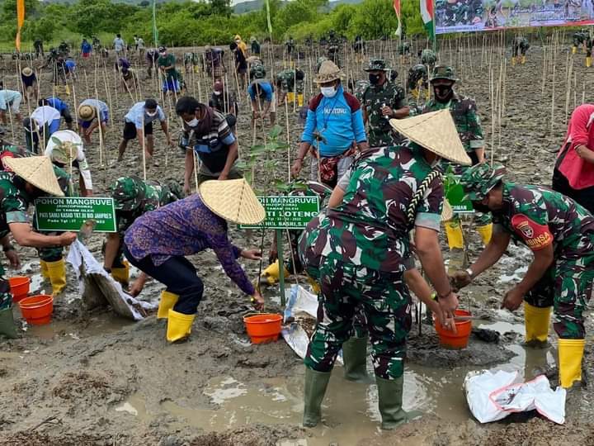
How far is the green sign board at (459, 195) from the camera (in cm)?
423.4
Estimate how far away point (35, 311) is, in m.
4.641
